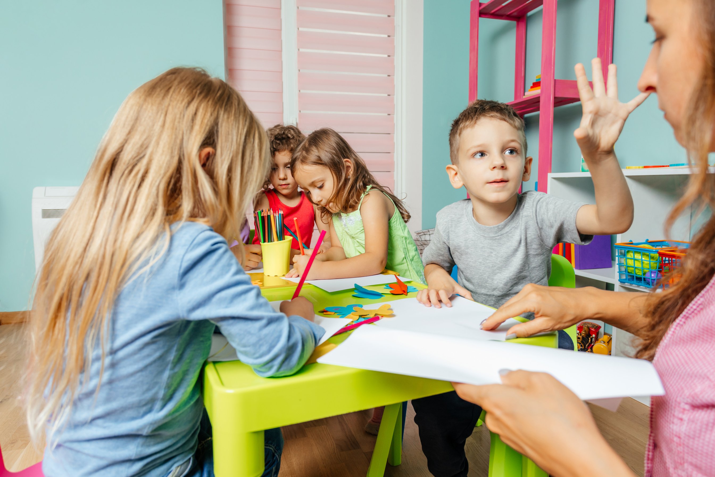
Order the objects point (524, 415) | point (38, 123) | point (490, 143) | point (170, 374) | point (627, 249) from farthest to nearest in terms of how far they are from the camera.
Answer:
point (38, 123) > point (627, 249) > point (490, 143) > point (170, 374) > point (524, 415)

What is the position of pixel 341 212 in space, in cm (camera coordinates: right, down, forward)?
(-5, -9, 149)

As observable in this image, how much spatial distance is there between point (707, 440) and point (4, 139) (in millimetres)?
3188

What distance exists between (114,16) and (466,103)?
232 centimetres

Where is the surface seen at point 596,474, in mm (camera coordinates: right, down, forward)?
(199, 197, 372)

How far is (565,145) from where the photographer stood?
2475 mm

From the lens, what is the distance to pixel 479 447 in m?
1.34

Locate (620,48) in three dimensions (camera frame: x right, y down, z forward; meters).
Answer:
(1.22, -0.88, 2.07)

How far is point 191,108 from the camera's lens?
0.60m

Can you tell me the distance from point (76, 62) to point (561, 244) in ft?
9.15

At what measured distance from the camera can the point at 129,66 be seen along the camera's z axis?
262 centimetres

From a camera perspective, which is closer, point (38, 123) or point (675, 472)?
point (675, 472)

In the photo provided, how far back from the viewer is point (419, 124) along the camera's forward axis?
3.20 meters

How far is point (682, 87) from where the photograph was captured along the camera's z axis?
42 centimetres

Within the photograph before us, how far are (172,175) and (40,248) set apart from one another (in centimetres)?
245

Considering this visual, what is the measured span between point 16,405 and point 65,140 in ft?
5.24

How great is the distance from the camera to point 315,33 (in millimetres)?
3033

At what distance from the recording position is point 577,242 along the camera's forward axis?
3.31 feet

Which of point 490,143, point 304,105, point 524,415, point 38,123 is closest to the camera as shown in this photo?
point 524,415

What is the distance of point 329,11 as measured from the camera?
3.03 metres

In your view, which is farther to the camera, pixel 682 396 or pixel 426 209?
pixel 426 209

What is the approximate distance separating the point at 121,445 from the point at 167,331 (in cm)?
15

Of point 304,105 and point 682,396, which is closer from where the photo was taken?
point 682,396
